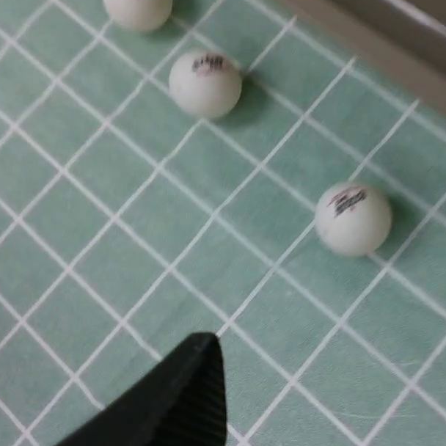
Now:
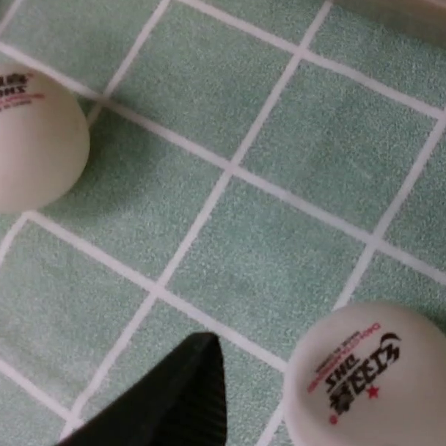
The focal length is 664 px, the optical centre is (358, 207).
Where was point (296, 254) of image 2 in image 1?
[328, 161]
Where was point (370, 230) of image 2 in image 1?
[364, 156]
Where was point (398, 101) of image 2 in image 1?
[389, 99]
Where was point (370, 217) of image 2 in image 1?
[365, 150]
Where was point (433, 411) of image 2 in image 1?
[374, 221]
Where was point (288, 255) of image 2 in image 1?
[324, 161]
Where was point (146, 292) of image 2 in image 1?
[255, 166]
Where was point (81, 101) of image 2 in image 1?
[239, 72]
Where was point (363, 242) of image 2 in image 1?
[360, 161]
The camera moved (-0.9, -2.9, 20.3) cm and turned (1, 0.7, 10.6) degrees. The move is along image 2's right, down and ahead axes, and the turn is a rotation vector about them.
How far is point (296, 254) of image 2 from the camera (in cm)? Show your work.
Match in image 1: (328, 161)
Lens distortion: small
Corrected for the turn = (328, 161) rotated by (-1, -0.7, -10.6) degrees = (313, 180)
Shift in y = 180 − 254 = -74 px
Pixels from centre = 180 − 207 = -27 px
Depth = (focal length × move down − pixels from centre × move ahead) / shift = (664 × (-2.9) − (-27) × 20.3) / (-74) = (-1925.6 − (-548.1)) / (-74) = -1377.5 / (-74) = 18.6 cm
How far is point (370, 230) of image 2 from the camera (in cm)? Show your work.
Match in image 1: (364, 156)
Lens distortion: small
Corrected for the turn = (364, 156) rotated by (-1, -0.7, -10.6) degrees = (348, 168)
Shift in y = 168 − 230 = -62 px
Pixels from centre = 168 − 207 = -39 px
Depth = (focal length × move down − pixels from centre × move ahead) / shift = (664 × (-2.9) − (-39) × 20.3) / (-62) = (-1925.6 − (-791.7)) / (-62) = -1133.9 / (-62) = 18.3 cm
